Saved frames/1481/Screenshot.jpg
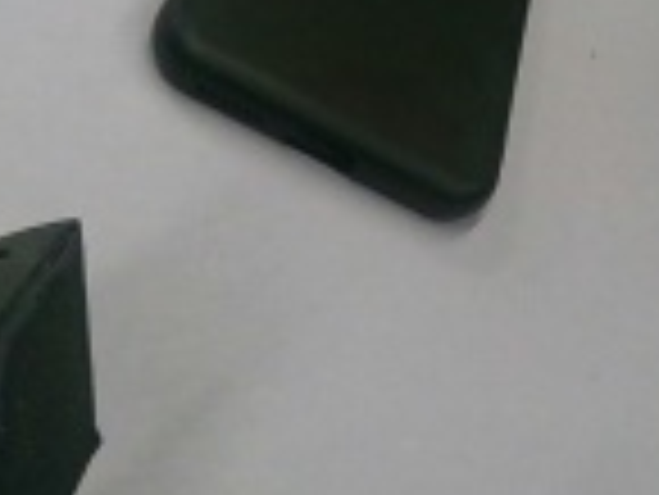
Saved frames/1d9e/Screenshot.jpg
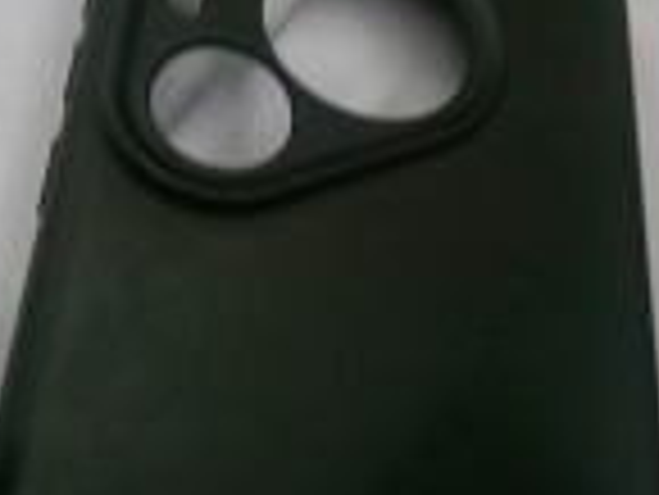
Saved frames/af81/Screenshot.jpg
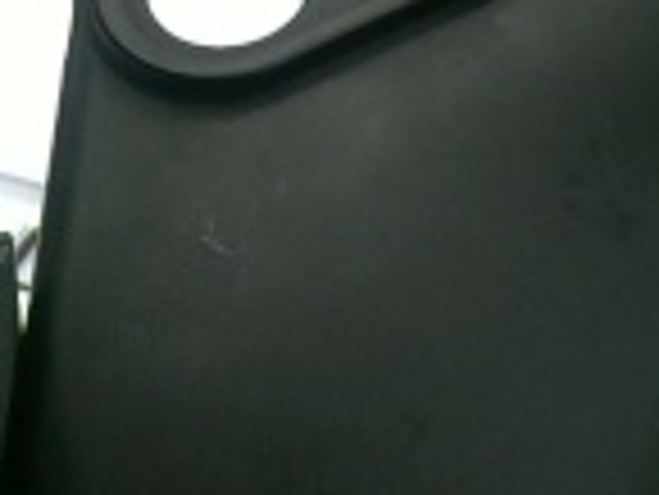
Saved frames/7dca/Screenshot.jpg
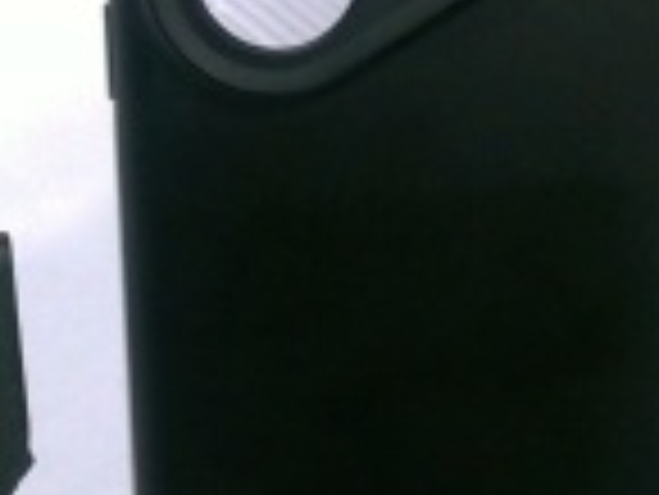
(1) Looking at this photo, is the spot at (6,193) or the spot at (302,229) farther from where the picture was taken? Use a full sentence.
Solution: Between the spot at (302,229) and the spot at (6,193), the one that lies farther from the camera is the spot at (6,193).
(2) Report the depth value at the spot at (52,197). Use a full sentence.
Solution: From where the picture was taken, the spot at (52,197) is about 0.262 meters away.
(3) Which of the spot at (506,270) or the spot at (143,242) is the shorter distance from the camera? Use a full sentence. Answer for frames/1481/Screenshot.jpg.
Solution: Measured from the camera, the closer of the spot at (506,270) and the spot at (143,242) is the spot at (143,242).
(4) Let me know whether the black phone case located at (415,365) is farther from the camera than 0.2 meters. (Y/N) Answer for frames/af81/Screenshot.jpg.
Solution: N
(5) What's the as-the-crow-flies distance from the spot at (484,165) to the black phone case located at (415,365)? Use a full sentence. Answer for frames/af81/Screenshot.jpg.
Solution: The Euclidean distance from the spot at (484,165) to the black phone case located at (415,365) measures 0.020 meters.
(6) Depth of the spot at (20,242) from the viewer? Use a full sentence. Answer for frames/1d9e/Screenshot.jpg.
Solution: The spot at (20,242) appears at a camera distance of 0.117 meters.
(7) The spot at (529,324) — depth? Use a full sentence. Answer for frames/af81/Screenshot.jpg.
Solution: The camera's distance to the spot at (529,324) comes out to 0.083 meters.
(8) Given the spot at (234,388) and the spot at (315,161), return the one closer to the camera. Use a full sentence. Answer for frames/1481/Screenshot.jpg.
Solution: Between the spot at (234,388) and the spot at (315,161), the one closer to the camera is the spot at (234,388).
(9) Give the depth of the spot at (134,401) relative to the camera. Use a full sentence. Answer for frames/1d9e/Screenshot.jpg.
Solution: From where the picture was taken, the spot at (134,401) is about 0.102 meters away.
